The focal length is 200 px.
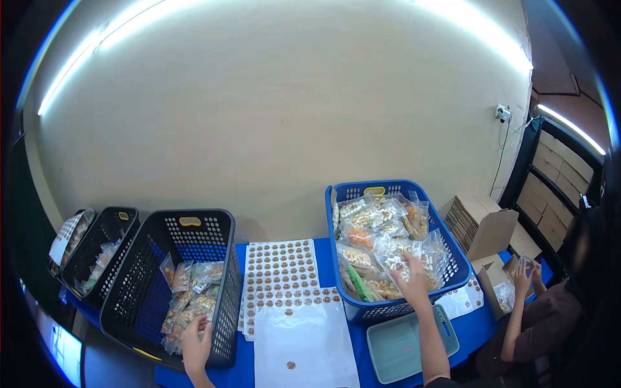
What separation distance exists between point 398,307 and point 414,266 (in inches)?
7.95

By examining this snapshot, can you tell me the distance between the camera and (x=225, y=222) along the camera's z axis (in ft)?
2.21

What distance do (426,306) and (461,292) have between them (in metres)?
0.62

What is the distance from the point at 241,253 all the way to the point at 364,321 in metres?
0.67

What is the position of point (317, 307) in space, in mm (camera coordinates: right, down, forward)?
(14, 435, 692)

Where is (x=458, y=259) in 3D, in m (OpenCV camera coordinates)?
(0.481, 0.209, 0.506)

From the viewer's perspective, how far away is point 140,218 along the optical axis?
0.68 m

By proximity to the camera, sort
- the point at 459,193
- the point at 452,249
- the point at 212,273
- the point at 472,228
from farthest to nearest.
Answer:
the point at 459,193, the point at 472,228, the point at 212,273, the point at 452,249

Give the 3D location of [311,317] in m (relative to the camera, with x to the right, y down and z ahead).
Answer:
(-0.010, 0.461, 0.656)

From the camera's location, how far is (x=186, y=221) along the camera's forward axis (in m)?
0.66

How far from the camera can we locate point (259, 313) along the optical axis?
661mm

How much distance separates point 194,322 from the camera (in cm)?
29.4

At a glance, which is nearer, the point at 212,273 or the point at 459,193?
the point at 212,273

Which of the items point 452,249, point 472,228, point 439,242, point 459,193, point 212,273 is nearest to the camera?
point 452,249

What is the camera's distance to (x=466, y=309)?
0.58 m

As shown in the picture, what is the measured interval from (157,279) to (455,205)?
5.194 feet

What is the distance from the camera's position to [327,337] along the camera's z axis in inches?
23.28

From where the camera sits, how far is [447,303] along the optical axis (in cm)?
63.4

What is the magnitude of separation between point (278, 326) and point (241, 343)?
15.6 cm

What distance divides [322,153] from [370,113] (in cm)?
27.3

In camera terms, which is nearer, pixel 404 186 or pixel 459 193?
pixel 404 186

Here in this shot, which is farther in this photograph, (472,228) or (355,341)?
(472,228)

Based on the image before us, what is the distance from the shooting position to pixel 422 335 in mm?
318
